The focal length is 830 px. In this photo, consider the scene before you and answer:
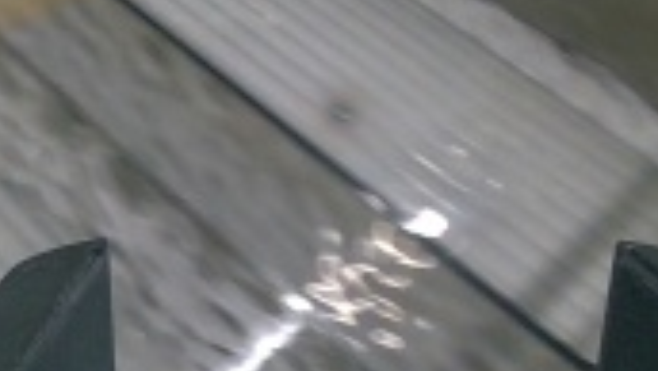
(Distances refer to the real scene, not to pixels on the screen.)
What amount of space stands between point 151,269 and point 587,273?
148mm

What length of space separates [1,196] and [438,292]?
0.151 meters

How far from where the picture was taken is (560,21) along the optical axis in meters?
0.331

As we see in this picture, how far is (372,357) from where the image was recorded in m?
0.232

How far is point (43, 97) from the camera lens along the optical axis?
20.6cm

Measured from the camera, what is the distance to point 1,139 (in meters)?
0.244

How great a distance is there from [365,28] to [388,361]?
6.27 inches

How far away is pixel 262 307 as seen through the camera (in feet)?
0.603

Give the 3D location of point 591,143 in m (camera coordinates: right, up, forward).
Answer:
(0.097, 0.015, 0.318)

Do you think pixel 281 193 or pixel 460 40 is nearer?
pixel 281 193

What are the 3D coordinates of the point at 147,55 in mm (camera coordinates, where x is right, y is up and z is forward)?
(-50, 35, 226)

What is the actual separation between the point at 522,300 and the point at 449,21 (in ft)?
0.434

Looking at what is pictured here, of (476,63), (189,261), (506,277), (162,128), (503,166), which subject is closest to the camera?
(189,261)

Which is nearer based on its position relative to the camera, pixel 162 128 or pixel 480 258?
pixel 162 128

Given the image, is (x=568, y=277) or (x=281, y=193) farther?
(x=568, y=277)

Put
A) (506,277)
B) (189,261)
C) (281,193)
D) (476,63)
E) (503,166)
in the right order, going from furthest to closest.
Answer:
(476,63) > (503,166) > (506,277) > (281,193) > (189,261)

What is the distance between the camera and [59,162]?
0.223 meters

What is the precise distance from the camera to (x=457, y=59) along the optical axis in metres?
0.337

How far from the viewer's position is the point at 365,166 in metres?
0.296

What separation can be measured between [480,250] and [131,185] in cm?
13.0

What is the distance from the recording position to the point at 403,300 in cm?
20.3

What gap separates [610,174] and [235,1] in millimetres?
160

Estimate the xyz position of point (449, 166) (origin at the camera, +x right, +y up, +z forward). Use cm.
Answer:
(4.3, 0.6, 30.1)
